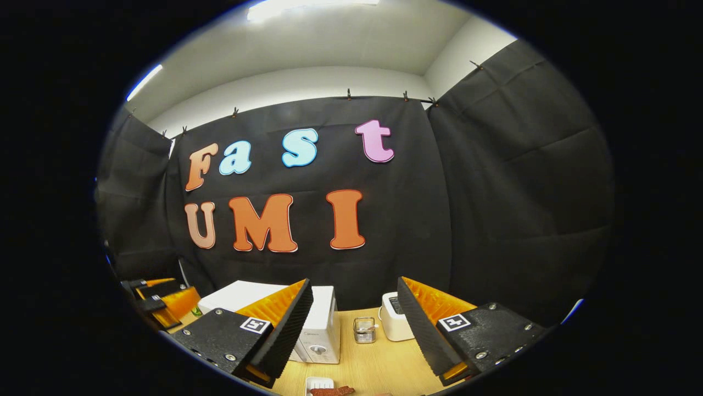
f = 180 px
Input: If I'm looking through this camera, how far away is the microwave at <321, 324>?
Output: I'd estimate 31.3 centimetres.
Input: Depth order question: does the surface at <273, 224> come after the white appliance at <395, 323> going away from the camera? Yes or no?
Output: Yes.
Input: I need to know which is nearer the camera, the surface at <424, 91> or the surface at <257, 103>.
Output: The surface at <257, 103> is in front.
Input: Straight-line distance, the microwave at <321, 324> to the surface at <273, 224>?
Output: Approximately 58.4 centimetres.
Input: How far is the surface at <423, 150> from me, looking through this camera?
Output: The camera is 90.1 centimetres from the surface at <423, 150>.
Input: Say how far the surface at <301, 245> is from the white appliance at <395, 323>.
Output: The distance is about 55.3 centimetres.
